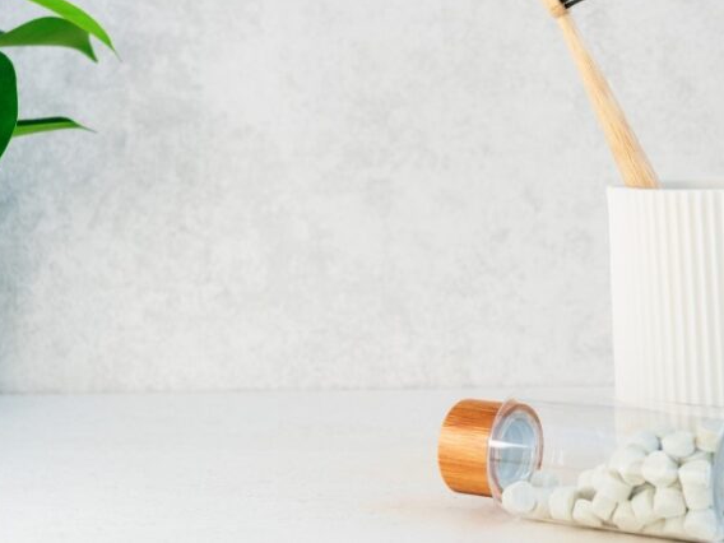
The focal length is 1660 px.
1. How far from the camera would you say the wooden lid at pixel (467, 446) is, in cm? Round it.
57 cm.
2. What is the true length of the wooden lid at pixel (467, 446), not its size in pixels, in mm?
32 mm.
